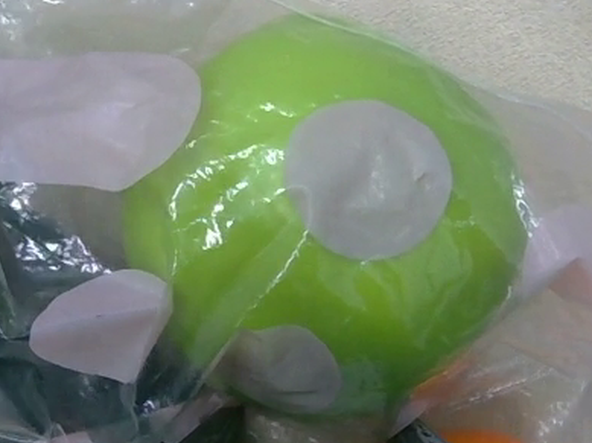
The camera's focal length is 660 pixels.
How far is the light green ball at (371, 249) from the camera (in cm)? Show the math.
Physical size: about 5.9 cm
Edges: (189, 139), (490, 321)
Apparent size = sqrt((490 - 189)^2 + (321 - 139)^2) = 352 px
Depth = focal length * physical size / apparent size = 660 * 5.9 / 352 = 11.1 cm
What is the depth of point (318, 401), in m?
0.115
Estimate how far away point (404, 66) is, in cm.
12.0
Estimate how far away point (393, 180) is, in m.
0.108
